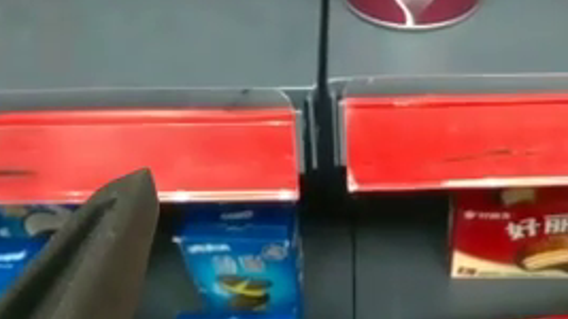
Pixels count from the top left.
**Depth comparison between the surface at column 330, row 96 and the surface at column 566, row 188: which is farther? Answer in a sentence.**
The surface at column 566, row 188 is farther.

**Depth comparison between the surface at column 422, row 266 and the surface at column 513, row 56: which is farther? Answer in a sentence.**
The surface at column 422, row 266 is farther.

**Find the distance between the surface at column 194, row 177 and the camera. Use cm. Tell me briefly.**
30.1 centimeters or so.

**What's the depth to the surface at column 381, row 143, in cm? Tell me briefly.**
28.5 centimeters.

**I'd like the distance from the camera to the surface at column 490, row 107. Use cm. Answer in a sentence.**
I'd estimate 27.5 centimeters.

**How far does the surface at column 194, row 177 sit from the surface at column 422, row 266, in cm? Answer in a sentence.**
They're about 42.9 centimeters apart.

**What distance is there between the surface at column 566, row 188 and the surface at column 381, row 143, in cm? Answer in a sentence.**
It's about 33.8 centimeters.

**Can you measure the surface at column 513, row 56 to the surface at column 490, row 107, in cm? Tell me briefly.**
About 2.9 centimeters.

